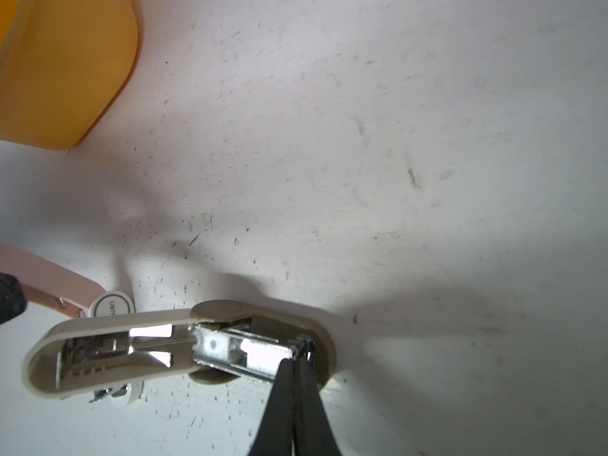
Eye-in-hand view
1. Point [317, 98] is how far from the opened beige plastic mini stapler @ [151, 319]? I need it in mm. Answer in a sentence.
From the opened beige plastic mini stapler @ [151, 319] to point [317, 98] it is 117 millimetres.
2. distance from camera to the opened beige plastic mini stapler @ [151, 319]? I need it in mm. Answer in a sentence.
The distance between the lens and the opened beige plastic mini stapler @ [151, 319] is 103 millimetres.
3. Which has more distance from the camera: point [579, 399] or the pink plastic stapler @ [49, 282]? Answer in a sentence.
Measured from the camera, the farther of the pink plastic stapler @ [49, 282] and point [579, 399] is the pink plastic stapler @ [49, 282].
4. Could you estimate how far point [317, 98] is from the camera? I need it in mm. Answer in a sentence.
The distance between the camera and point [317, 98] comes out to 120 millimetres.
